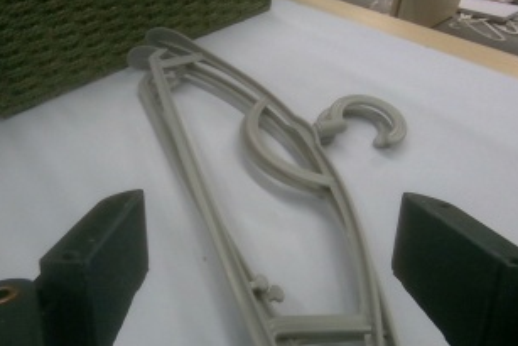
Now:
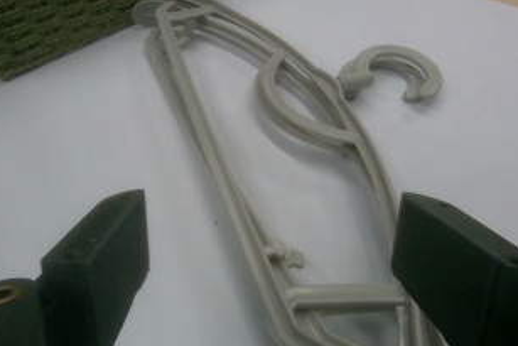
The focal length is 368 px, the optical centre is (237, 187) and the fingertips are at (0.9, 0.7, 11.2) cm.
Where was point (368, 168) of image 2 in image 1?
[341, 208]
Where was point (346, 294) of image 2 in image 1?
[322, 324]
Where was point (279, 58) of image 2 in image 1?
[262, 104]
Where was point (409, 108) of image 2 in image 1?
[378, 154]
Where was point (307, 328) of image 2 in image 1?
out of view
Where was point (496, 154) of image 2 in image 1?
[453, 197]
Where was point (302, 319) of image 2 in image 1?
out of view
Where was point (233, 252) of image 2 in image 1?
[220, 286]
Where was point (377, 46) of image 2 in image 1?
[349, 95]
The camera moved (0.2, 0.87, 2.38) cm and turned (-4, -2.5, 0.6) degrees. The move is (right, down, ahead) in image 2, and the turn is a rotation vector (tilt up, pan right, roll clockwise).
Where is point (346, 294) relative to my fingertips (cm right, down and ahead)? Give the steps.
In image 1: (322, 324)
Lens distortion: small
With the camera's turn undone = (322, 324) rotated by (4, 2.5, -0.6) degrees = (338, 296)
Parallax in x = 338 − 346 = -8 px, too small to triangulate
Estimated depth ≈ 17.1 cm
Right of the camera = (x − centre x) × depth / focal length = (346 − 237) × 17.1 / 368 = 5.1 cm
Down from the camera = (y − centre y) × depth / focal length = (294 − 187) × 17.1 / 368 = 5.0 cm
From the fingertips = (right, down, depth) − fingertips = (5.1, 5.0, 17.1) − (0.9, 0.7, 11.2) = (4.2, 4.3, 5.9) cm
Between the fingers? no
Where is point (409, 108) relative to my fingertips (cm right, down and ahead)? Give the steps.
In image 1: (378, 154)
Lens distortion: small
With the camera's turn undone = (378, 154) rotated by (4, 2.5, -0.6) degrees = (398, 125)
Parallax in y = 125 − 108 = 17 px
Pixels from centre = 125 − 187 = -62 px
Depth = (focal length × move down − pixels from centre × move ahead) / parallax = (368 × 0.87 − (-62) × 2.38) / 17 = (320.16 − (-147.56)) / 17 = 467.72 / 17 = 27.5 cm
Right of the camera = (x − centre x) × depth / focal length = (409 − 237) × 27.5 / 368 = 12.9 cm
Down from the camera = (y − centre y) × depth / focal length = (108 − 187) × 27.5 / 368 = -5.9 cm
From the fingertips = (right, down, depth) − fingertips = (12.9, -5.9, 27.5) − (0.9, 0.7, 11.2) = (12.0, -6.6, 16.3) cm
Between the fingers? no
